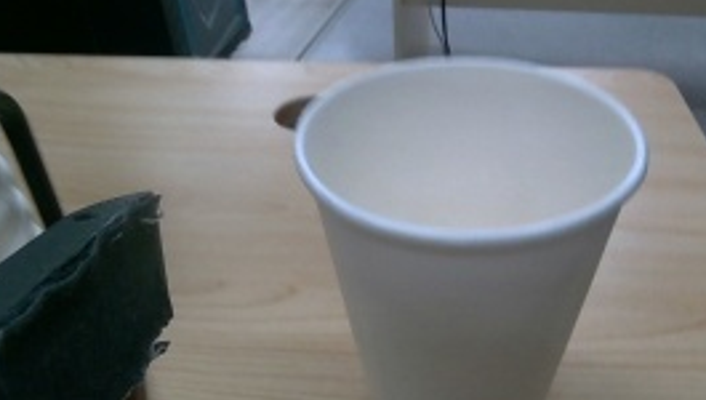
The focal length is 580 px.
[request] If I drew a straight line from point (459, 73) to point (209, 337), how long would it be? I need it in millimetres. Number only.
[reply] 147
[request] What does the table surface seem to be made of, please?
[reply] It seems to be made of light wood or a wood-look laminate.
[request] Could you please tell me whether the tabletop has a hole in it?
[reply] Yes, it does.
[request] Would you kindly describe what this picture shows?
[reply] A plain white cup stands on a light wood-grain table, with a dark, ragged-edged object at the left and a cable hanging in the background.
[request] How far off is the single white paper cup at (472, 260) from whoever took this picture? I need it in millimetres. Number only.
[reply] 118
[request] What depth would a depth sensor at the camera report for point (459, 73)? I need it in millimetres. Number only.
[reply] 178
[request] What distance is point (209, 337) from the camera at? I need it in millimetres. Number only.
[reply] 243
